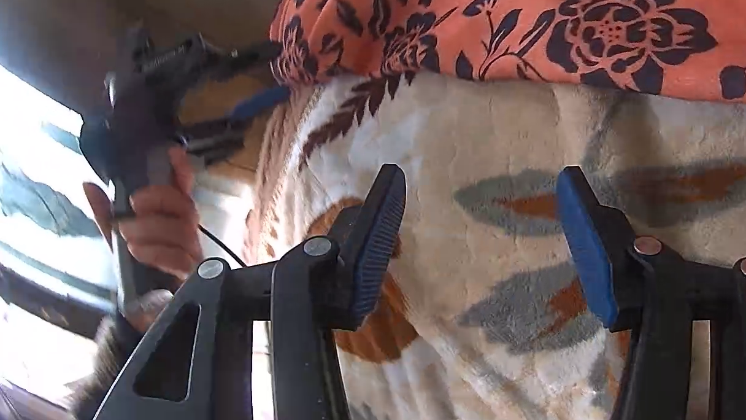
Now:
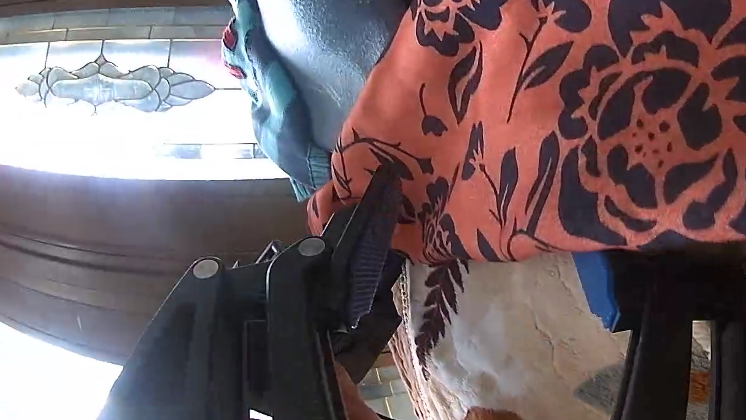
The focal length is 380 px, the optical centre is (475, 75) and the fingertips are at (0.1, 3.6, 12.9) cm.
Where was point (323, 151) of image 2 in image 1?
out of view
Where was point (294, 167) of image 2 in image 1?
out of view
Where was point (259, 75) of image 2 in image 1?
out of view
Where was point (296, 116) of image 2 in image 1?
out of view
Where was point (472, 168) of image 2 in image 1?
[477, 10]
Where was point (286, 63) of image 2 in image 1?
out of view
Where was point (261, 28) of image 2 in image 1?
out of view
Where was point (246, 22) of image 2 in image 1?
out of view
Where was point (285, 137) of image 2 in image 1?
out of view
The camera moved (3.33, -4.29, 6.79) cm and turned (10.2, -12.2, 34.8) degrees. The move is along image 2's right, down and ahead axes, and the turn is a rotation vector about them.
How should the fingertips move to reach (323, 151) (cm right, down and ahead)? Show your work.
Match in image 1: out of view, so can't triangulate
Depth by eye ~ 26.1 cm
Right of the camera ~ -11.3 cm
Down from the camera ~ 5.7 cm
From the fingertips = (right, down, depth) - fingertips = (-11.3, 5.7, 26.1) - (0.1, 3.6, 12.9) = (-11.4, 2.1, 13.2) cm
Between the fingers? no
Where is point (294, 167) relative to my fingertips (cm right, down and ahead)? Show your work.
Match in image 1: out of view, so can't triangulate
Depth by eye ~ 27.1 cm
Right of the camera ~ -14.5 cm
Down from the camera ~ 7.3 cm
From the fingertips = (right, down, depth) - fingertips = (-14.5, 7.3, 27.1) - (0.1, 3.6, 12.9) = (-14.6, 3.7, 14.2) cm
Between the fingers? no
